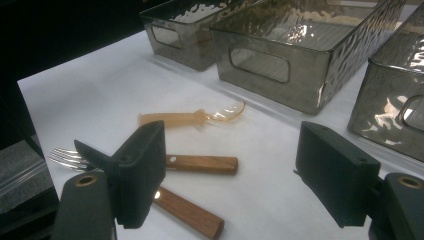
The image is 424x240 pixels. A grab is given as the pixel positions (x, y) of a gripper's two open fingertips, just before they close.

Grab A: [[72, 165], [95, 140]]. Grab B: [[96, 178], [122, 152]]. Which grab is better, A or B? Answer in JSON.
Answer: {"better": "A", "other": "slips"}

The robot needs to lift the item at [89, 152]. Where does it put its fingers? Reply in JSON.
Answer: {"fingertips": [[74, 167], [100, 143]]}

